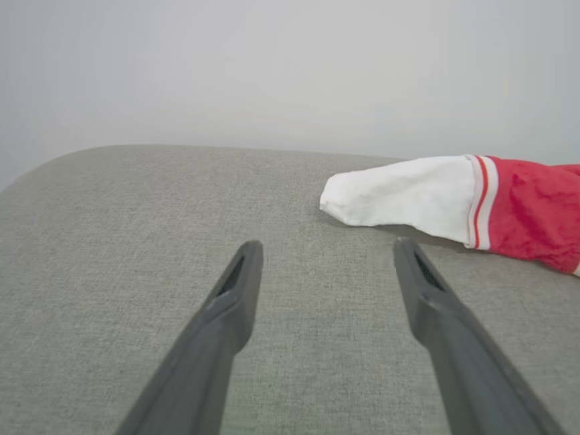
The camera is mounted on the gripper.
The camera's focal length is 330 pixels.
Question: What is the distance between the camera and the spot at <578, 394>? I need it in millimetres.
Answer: 156 millimetres

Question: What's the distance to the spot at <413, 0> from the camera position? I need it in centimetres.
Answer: 38.6 centimetres

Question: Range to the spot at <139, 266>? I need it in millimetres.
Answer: 243 millimetres

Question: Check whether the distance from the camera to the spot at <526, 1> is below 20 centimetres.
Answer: No

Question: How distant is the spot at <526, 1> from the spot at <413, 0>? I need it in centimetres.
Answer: 15.1 centimetres

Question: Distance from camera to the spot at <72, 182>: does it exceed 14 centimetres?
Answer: Yes

